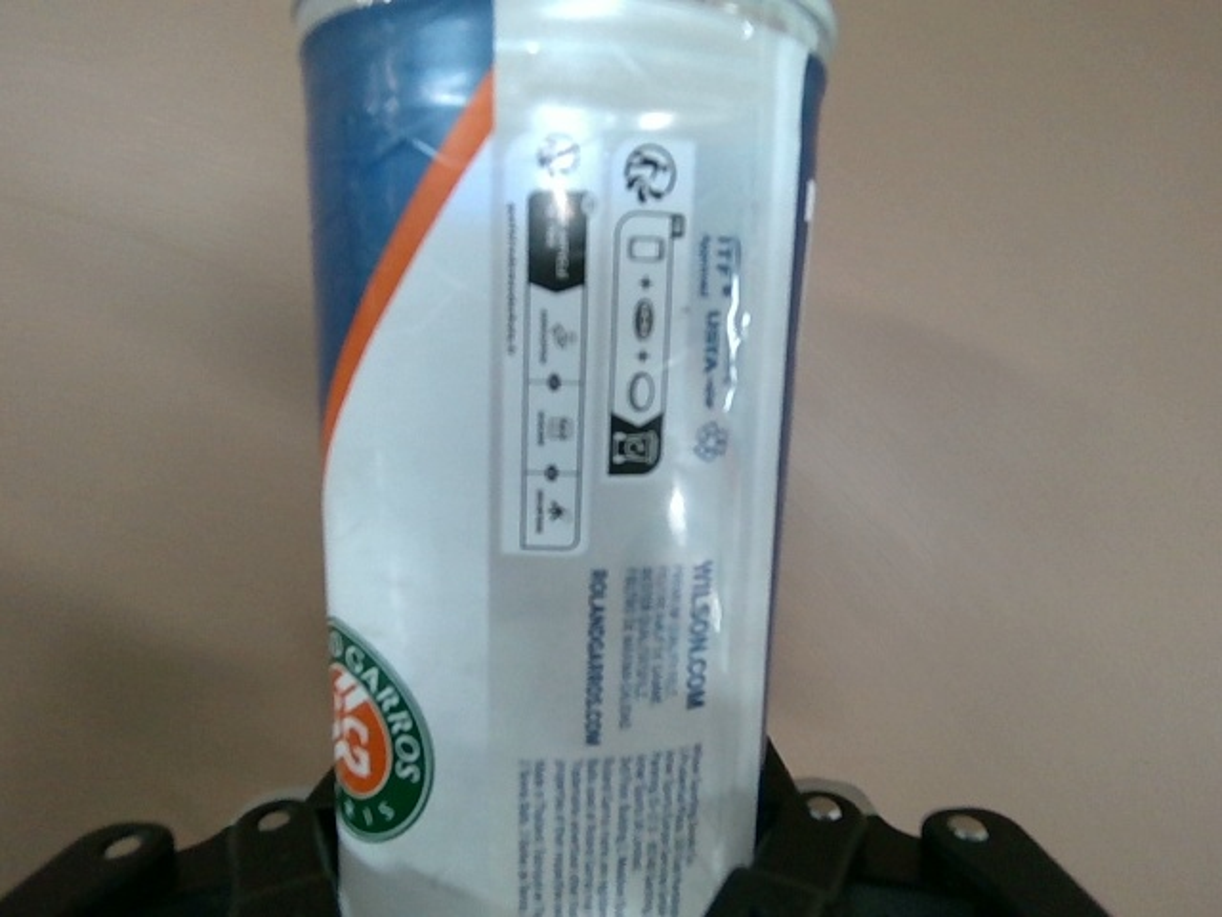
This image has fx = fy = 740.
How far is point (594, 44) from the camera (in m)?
0.076
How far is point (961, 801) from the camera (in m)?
0.219
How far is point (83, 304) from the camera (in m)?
0.221
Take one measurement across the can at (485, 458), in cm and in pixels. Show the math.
Physical span ≈ 5.6 cm
Endpoints: (325, 458), (783, 458)
Span in the image = 783 - 325 = 458 px
